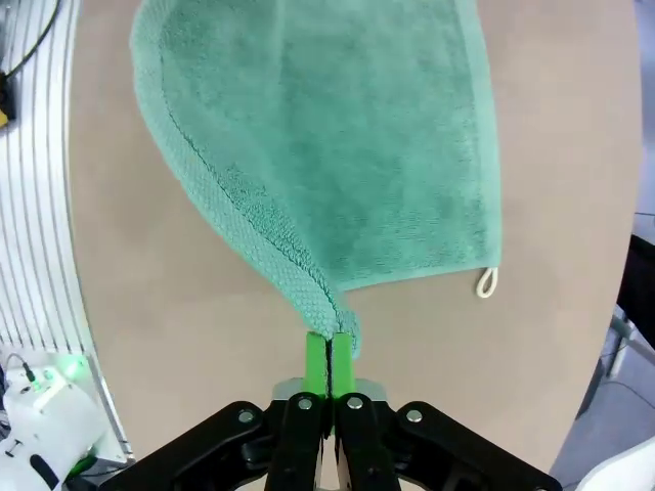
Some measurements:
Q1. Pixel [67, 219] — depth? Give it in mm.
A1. That's 423mm.

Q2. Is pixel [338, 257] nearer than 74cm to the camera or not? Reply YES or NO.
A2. YES.

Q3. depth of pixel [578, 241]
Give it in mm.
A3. It's about 326mm away.

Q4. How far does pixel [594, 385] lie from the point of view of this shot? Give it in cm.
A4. The camera is 100.2cm from pixel [594, 385].

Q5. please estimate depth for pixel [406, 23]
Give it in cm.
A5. Its depth is about 26.2cm.

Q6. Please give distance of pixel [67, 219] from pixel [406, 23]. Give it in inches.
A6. Roughly 18.9in in a straight line.

